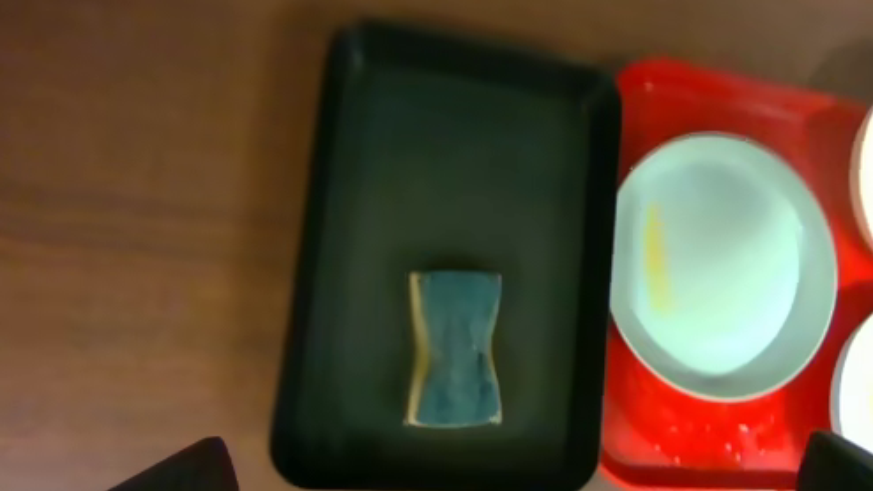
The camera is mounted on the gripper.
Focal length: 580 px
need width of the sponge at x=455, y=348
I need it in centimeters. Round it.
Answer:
5 centimeters.
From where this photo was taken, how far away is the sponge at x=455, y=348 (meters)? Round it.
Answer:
0.34 meters.
